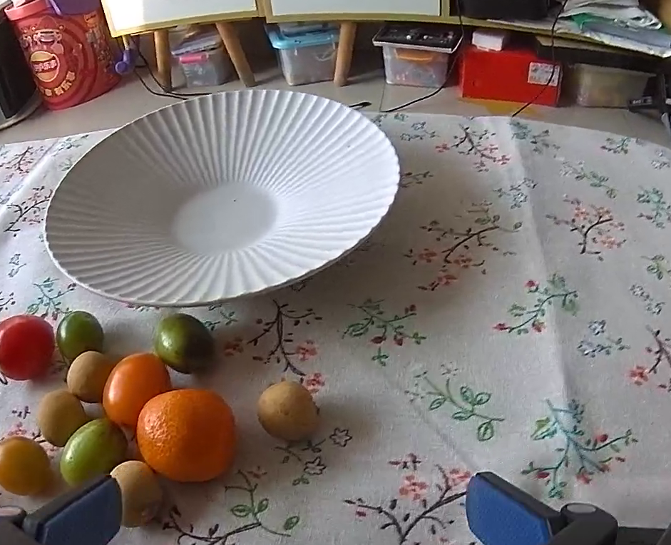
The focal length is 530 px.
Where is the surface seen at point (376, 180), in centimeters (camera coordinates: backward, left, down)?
(-29.8, -2.3, -5.3)

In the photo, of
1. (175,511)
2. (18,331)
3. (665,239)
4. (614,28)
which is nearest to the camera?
(175,511)

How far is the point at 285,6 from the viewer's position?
3.449 ft

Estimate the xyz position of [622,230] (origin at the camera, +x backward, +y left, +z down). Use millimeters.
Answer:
(-306, -184, -33)

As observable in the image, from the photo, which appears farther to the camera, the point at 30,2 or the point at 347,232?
the point at 30,2

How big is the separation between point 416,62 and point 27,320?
1.08m

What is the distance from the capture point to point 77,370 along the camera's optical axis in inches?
9.12

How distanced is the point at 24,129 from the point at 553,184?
1396 millimetres

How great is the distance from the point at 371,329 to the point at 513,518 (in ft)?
0.53

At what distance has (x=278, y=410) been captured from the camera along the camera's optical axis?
0.682 feet

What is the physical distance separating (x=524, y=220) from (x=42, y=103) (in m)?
1.48

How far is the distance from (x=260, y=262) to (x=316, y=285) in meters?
0.03

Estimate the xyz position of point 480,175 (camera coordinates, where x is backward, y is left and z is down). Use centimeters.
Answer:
(-34.7, -9.8, -6.7)

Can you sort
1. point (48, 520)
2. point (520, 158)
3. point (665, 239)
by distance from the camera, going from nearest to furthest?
point (48, 520) < point (665, 239) < point (520, 158)

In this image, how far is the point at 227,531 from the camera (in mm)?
189

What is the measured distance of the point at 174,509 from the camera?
0.20 meters

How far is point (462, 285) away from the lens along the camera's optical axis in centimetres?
27.5

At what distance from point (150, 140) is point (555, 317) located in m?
0.28

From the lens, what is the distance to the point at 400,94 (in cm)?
115.9

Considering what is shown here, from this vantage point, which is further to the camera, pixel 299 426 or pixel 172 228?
pixel 172 228

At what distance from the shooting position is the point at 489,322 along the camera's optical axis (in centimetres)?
25.6

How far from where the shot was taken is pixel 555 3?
96.3 centimetres
